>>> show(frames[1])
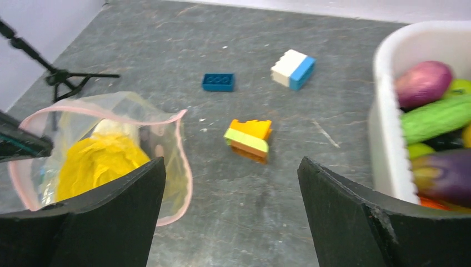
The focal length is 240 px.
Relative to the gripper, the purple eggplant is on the right.
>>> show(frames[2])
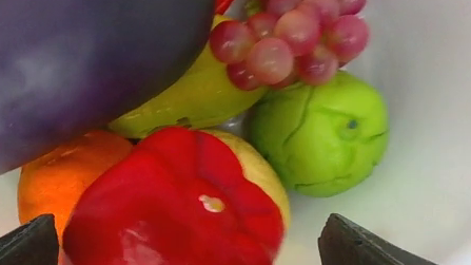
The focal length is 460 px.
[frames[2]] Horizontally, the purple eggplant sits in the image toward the left.
